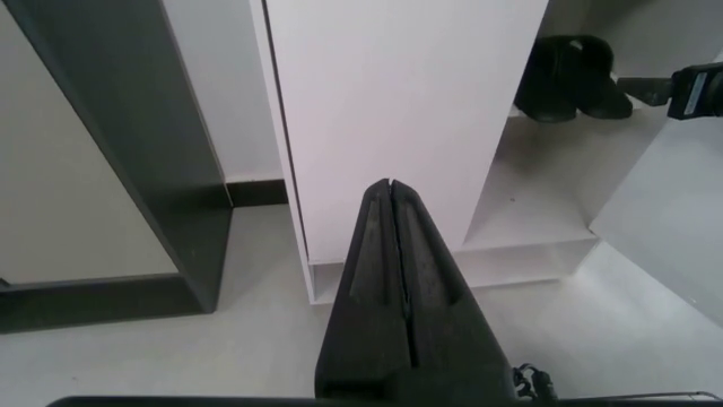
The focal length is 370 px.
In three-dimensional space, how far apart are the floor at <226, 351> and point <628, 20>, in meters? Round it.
0.63
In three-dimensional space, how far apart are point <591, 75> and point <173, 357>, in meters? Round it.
0.61
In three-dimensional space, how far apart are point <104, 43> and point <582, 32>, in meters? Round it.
0.54
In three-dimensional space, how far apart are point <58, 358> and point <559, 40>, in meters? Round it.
0.73
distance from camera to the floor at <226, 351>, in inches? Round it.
19
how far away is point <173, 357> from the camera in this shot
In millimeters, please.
478
